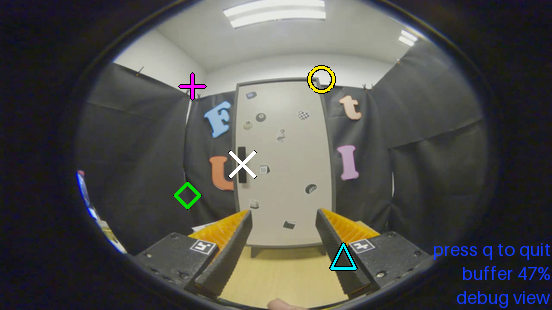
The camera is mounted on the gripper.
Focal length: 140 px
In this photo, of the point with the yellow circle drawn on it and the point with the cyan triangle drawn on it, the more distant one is the point with the yellow circle drawn on it.
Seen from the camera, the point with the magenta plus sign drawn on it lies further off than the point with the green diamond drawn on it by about 17.6 in.
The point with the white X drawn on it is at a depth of 19.4 in.
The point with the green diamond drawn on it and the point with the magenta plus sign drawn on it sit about 68.2 in from each other.
